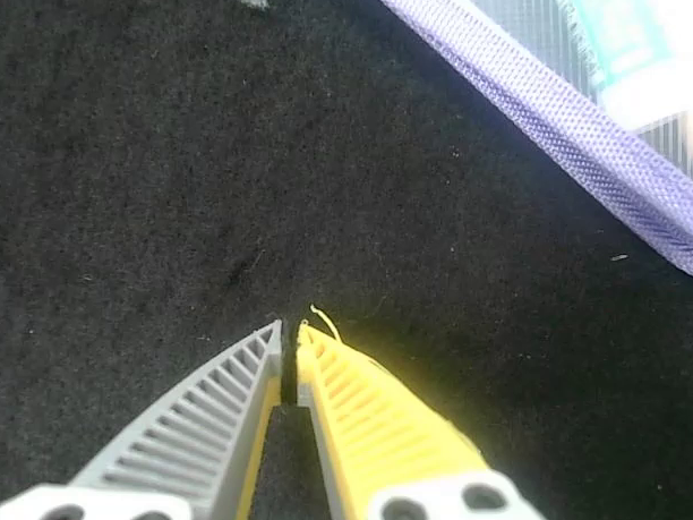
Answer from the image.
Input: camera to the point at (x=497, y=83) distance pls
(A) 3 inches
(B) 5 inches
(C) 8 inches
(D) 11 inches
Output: (B)
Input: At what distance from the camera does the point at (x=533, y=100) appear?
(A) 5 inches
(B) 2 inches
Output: (A)
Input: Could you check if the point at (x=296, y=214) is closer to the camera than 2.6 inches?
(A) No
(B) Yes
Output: (A)
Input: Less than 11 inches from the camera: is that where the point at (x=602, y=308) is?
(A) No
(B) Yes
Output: (B)
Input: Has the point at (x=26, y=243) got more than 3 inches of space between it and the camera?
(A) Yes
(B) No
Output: (A)
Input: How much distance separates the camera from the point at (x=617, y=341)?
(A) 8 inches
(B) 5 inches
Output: (B)
